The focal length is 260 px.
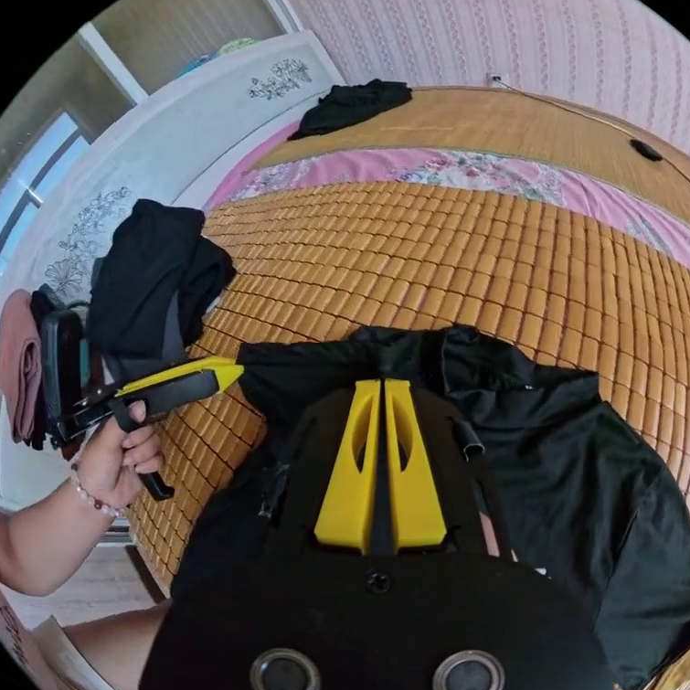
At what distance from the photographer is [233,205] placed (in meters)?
0.70

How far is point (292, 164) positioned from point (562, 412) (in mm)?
885

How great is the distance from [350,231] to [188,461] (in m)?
0.43

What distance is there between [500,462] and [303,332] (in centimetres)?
27.2

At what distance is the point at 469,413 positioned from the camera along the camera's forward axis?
20.5 centimetres

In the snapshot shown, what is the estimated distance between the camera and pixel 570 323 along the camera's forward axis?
210 millimetres

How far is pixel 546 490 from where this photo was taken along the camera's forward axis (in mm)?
150

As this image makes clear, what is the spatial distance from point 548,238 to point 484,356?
22.3cm

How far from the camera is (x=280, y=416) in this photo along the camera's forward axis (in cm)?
28.1

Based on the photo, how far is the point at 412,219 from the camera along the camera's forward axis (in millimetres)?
371

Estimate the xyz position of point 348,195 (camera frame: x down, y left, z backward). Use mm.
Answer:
(-296, 0, -467)

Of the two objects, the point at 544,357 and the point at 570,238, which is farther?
the point at 570,238

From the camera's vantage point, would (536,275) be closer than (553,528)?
No

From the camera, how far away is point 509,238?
0.29 m

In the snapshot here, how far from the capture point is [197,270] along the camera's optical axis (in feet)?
1.32

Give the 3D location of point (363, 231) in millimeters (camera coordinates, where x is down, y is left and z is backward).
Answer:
(-182, -26, -394)

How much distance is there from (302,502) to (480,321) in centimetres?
26.1

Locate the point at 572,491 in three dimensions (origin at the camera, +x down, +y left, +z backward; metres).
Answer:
(0.121, -0.194, -0.138)

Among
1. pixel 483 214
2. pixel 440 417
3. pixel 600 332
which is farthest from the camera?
pixel 483 214

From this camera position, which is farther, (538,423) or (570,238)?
(570,238)

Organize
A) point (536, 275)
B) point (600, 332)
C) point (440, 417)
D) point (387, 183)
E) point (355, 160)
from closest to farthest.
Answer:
point (440, 417) → point (600, 332) → point (536, 275) → point (387, 183) → point (355, 160)

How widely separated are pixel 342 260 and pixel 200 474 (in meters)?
0.37

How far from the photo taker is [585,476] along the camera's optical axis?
0.452 feet
